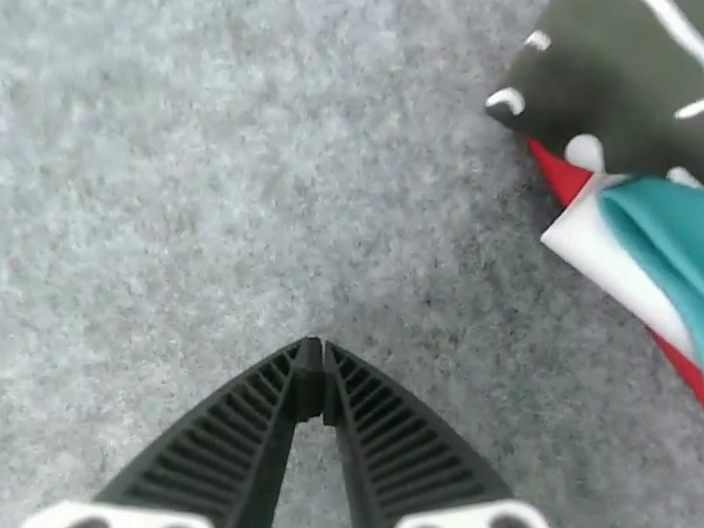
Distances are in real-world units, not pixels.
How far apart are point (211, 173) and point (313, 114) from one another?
0.036m

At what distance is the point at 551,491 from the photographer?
0.136 metres

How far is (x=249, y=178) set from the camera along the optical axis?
0.157 meters

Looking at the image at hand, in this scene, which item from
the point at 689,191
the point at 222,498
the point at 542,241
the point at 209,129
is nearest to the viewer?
the point at 222,498

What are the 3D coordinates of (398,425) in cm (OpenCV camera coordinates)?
(0.9, 3.1, 9.8)

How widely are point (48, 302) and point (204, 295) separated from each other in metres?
0.045

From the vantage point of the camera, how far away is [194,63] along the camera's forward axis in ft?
0.545

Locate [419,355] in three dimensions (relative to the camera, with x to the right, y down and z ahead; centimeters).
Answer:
(1.9, 2.6, 14.4)

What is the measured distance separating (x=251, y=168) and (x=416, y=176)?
0.050 m

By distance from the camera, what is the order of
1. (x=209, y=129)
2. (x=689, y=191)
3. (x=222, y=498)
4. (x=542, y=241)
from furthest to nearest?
(x=209, y=129), (x=542, y=241), (x=689, y=191), (x=222, y=498)

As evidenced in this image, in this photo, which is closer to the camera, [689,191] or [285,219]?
[689,191]

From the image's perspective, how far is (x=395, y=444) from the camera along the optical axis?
0.094 metres

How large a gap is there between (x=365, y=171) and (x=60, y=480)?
0.120 meters

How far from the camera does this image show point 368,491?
84 millimetres

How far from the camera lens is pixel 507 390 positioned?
0.141 metres

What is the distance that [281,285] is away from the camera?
15.0 centimetres

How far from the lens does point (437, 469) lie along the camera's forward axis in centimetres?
8.8

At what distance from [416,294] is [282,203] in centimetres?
4.8

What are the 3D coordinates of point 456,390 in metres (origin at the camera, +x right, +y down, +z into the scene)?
(0.029, 0.035, 0.142)

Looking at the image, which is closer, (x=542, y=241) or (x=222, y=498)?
(x=222, y=498)

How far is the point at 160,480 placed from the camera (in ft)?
0.273

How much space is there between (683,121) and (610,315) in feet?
0.215
